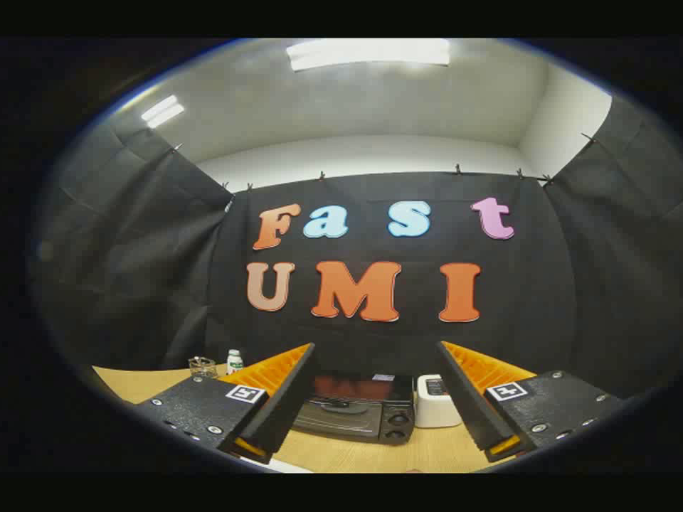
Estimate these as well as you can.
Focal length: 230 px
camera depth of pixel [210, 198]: 123 cm
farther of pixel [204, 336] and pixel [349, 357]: Pixel [204, 336]
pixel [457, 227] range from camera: 86 cm
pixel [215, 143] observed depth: 180 cm
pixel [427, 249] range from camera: 87 cm
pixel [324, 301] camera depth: 93 cm
